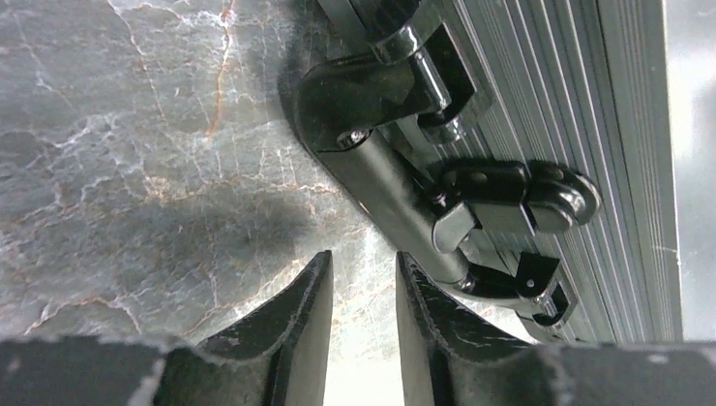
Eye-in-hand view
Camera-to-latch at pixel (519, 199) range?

approximately 0.129 metres

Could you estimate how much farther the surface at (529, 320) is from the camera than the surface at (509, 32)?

approximately 0.135 metres

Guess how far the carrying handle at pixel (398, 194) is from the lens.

approximately 0.147 metres

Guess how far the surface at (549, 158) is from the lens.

approximately 0.123 metres

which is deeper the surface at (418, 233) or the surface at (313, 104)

the surface at (418, 233)

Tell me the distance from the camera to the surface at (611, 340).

approximately 0.198 metres

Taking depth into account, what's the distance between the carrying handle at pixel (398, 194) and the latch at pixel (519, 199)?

approximately 0.040 metres

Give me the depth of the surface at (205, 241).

approximately 0.130 metres

